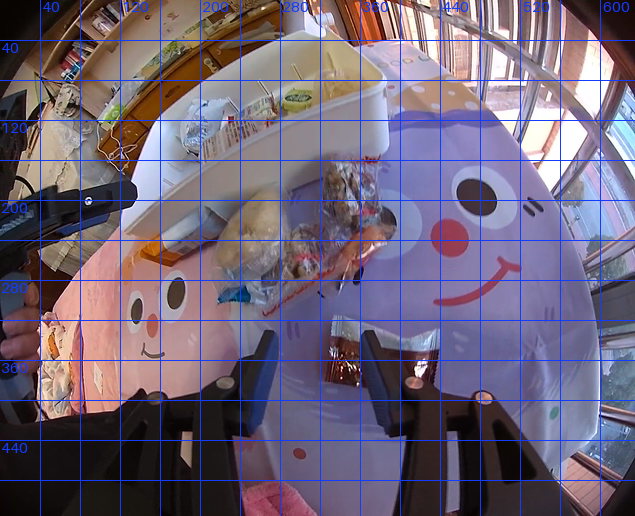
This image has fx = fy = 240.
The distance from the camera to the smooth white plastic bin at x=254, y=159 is 0.18 m.
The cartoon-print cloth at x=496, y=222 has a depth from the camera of 0.16 m.
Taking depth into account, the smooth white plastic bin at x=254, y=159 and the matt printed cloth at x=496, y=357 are 0.25 m apart.
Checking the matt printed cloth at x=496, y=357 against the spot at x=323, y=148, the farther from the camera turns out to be the spot at x=323, y=148.
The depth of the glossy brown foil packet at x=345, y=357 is 0.17 m.
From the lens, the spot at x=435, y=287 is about 0.17 m away.
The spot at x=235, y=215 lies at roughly 0.20 m from the camera.
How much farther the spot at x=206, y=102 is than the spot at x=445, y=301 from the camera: 0.10 m.
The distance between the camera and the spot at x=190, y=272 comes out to 0.27 m.
